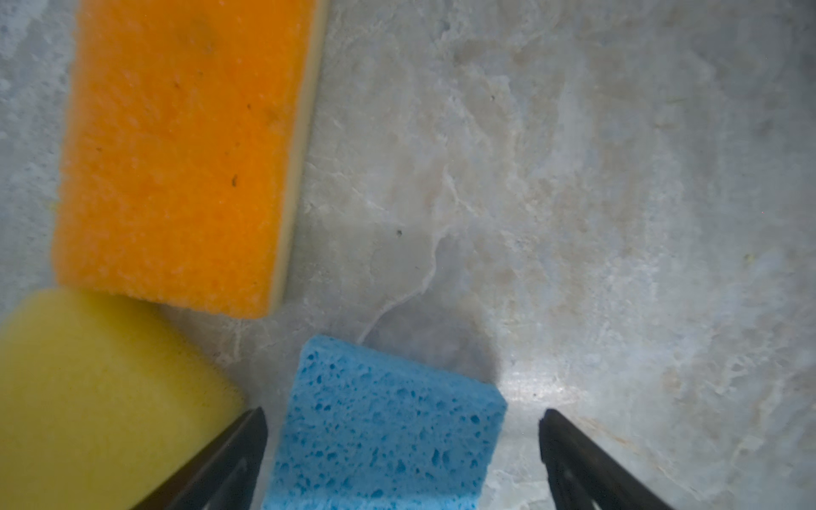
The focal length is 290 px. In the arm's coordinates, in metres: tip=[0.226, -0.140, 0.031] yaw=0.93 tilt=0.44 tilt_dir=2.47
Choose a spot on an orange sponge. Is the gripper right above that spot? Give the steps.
Orange sponge: pixel (177, 154)
Going straight down, the gripper lands at: (398, 414)
Offset right in the image ≈ -0.070 m
Offset up in the image ≈ 0.084 m
Image right, in the arm's axes = (cos(yaw), sin(yaw)) = (cos(0.93), sin(0.93)) = (0.598, 0.802)
Image up, in the arm's axes = (-sin(yaw), cos(yaw)) = (-0.802, 0.598)
Move = offset right × image right + offset up × image up = -0.070 × (0.598, 0.802) + 0.084 × (-0.802, 0.598) = (-0.109, -0.006) m
Target = tip + move = (0.226, -0.140) + (-0.109, -0.006) = (0.117, -0.146) m
Length of the move = √((-0.109)² + (-0.006)²) = 0.109 m
Lined up (within 0.02 m)? 0.109 ≥ 0.02, so no
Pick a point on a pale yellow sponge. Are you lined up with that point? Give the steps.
Pale yellow sponge: pixel (88, 398)
Going straight down, the gripper lands at: (398, 414)
Offset right in the image ≈ -0.095 m
Offset up in the image ≈ 0.012 m
Image right, in the arm's axes = (cos(yaw), sin(yaw)) = (cos(0.93), sin(0.93)) = (0.598, 0.802)
Image up, in the arm's axes = (-sin(yaw), cos(yaw)) = (-0.802, 0.598)
Move = offset right × image right + offset up × image up = -0.095 × (0.598, 0.802) + 0.012 × (-0.802, 0.598) = (-0.066, -0.069) m
Target = tip + move = (0.226, -0.140) + (-0.066, -0.069) = (0.160, -0.209) m
Length of the move = √((-0.066)² + (-0.069)²) = 0.095 m
Lined up (within 0.02 m)? 0.095 ≥ 0.02, so no
